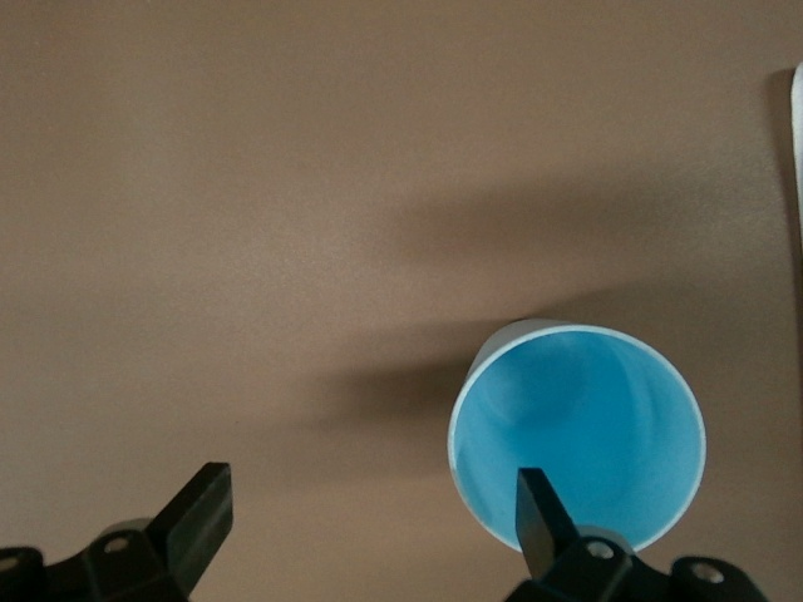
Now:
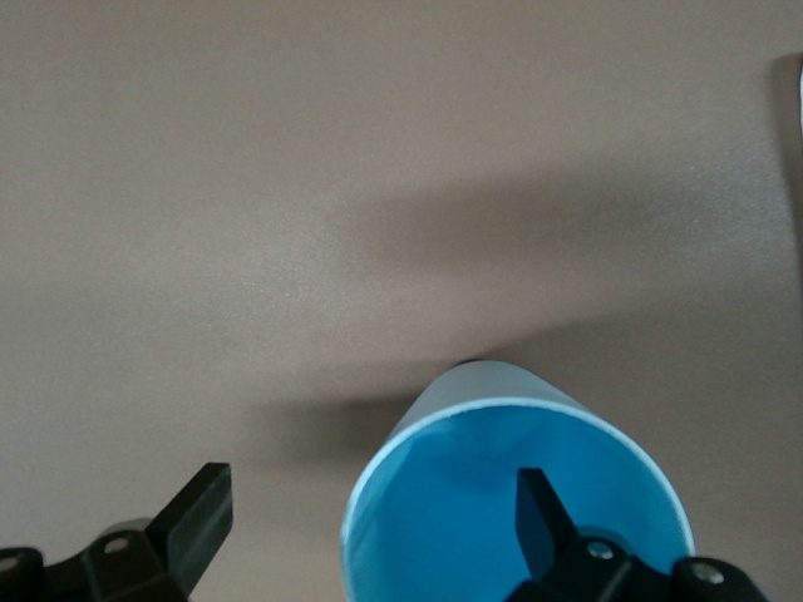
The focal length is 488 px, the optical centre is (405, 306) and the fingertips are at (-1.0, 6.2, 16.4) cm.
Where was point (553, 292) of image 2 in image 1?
[588, 264]
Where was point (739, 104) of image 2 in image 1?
[741, 110]
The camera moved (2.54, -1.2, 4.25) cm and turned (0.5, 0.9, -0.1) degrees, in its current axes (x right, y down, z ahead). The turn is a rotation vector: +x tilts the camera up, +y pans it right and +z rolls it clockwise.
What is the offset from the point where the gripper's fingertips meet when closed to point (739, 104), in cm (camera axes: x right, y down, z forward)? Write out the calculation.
In image 1: (741, 110)
Lens distortion: small, but the point shifts too little to triangulate reliably
Depth by eye: about 16.5 cm
Right of the camera = (x - centre x) * depth / focal length = (739 - 405) * 16.5 / 488 = 11.3 cm
Down from the camera = (y - centre y) * depth / focal length = (104 - 306) * 16.5 / 488 = -6.8 cm
From the fingertips = (right, down, depth) - fingertips = (11.3, -6.8, 16.5) - (-1.0, 6.2, 16.4) = (12.3, -13.0, 0.1) cm
Is that point where the fingertips would close? no
